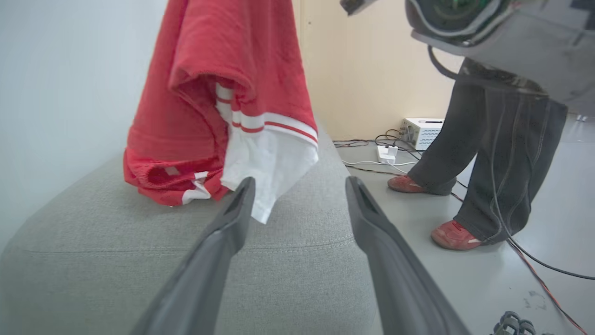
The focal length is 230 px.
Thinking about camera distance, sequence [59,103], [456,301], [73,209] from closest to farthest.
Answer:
[73,209], [59,103], [456,301]

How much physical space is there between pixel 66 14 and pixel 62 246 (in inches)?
20.54

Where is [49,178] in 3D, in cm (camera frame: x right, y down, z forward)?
(-50.7, 0.0, 43.2)

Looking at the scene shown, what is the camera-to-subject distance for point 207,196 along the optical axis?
0.311m

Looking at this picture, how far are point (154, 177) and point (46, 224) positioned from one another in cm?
16.2

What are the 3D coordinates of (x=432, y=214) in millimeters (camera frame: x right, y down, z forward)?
(516, 137, 860)

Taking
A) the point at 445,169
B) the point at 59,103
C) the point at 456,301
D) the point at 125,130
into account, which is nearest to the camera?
the point at 59,103

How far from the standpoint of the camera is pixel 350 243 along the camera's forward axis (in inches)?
12.08

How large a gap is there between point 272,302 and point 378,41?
55.95 inches

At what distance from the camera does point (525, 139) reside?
0.543m

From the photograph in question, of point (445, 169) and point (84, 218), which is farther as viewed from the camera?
point (445, 169)

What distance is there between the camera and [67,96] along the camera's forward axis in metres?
0.466

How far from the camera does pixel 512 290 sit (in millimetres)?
566

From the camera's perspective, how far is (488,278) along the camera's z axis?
60.2 cm

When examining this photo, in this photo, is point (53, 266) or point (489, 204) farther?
point (489, 204)

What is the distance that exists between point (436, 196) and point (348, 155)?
0.515 meters

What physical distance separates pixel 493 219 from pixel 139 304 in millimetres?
865

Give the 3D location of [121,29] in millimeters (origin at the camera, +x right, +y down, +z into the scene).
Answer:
(-508, -430, 615)

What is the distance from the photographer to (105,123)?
22.94 inches

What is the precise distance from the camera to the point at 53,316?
26.0 centimetres

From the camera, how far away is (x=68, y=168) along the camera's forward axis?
18.78 inches

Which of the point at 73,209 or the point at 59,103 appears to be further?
the point at 59,103

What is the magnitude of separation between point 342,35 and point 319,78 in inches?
9.90
